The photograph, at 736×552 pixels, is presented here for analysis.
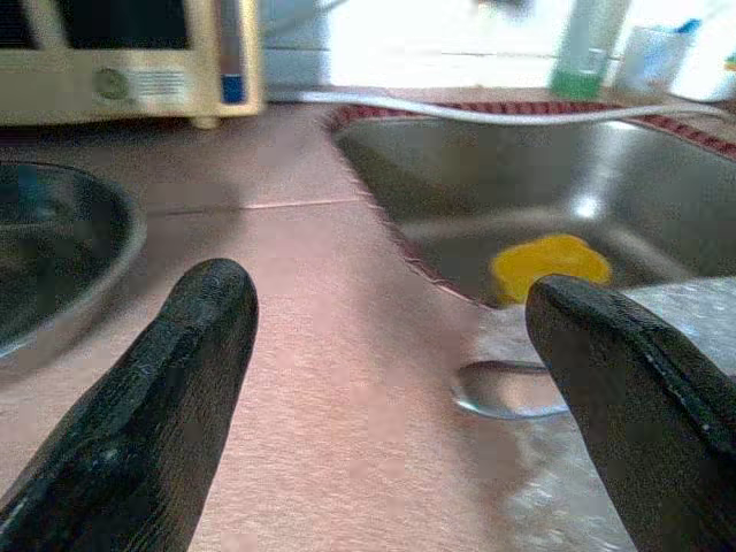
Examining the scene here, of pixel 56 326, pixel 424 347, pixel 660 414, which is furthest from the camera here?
pixel 424 347

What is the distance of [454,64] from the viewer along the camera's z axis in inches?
21.45

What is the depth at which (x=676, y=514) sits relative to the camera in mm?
63

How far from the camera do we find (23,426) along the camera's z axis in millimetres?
149

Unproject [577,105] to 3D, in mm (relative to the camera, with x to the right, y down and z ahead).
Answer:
(239, -205, 542)

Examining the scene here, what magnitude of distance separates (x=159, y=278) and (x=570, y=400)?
0.185 metres

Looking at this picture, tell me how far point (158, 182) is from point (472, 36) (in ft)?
1.358

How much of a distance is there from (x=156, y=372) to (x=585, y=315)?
7.1 centimetres

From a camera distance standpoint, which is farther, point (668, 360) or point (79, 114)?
point (79, 114)

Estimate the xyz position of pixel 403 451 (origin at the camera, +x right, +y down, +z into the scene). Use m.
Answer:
(0.009, 0.058, 0.156)

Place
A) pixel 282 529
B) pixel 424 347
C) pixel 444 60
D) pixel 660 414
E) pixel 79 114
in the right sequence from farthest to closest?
1. pixel 444 60
2. pixel 79 114
3. pixel 424 347
4. pixel 282 529
5. pixel 660 414

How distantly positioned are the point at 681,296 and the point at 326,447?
0.158 meters

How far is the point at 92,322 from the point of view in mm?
182

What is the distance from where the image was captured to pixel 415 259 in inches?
9.74

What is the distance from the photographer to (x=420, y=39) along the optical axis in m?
0.513

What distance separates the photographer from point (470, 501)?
0.472 feet

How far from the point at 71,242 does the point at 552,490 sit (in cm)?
22.3

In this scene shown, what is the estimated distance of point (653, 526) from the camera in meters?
0.067

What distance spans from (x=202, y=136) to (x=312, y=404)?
0.863 ft

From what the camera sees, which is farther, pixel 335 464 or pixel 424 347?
pixel 424 347

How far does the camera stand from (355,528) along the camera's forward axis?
0.135 meters

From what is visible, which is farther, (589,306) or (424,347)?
(424,347)

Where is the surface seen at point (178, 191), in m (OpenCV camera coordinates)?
(-0.120, -0.053, 0.280)
